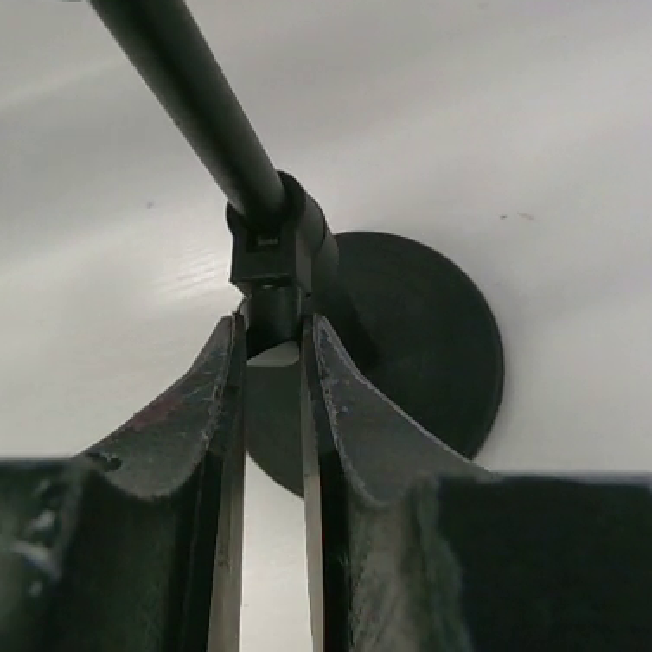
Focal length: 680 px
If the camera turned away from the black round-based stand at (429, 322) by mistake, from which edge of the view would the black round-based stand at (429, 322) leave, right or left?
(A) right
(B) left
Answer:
(A) right
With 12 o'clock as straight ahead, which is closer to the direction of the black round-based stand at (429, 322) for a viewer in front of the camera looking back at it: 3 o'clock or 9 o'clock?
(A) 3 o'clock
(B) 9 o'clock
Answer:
(B) 9 o'clock
